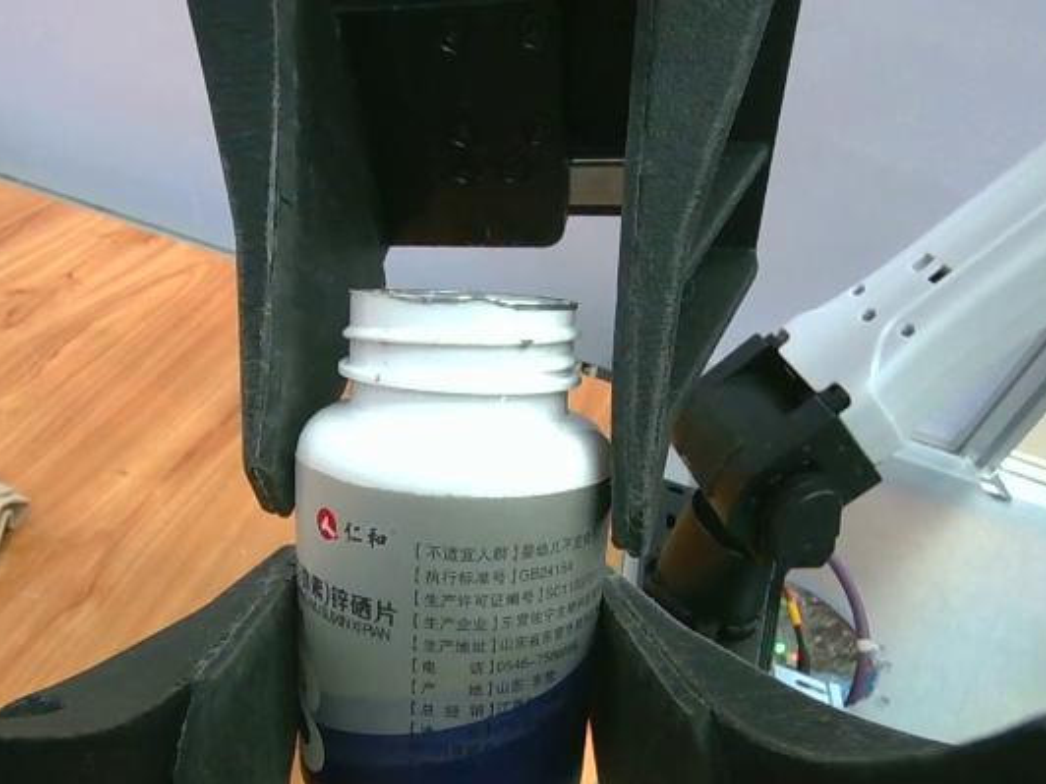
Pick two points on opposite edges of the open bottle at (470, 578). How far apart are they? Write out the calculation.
Actual span: about 4.6 cm
Edges: (297, 578), (600, 578)
Span in the image = 600 - 297 = 303 px
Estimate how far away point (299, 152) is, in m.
0.117
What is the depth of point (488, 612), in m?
0.105
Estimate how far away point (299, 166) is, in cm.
11.7
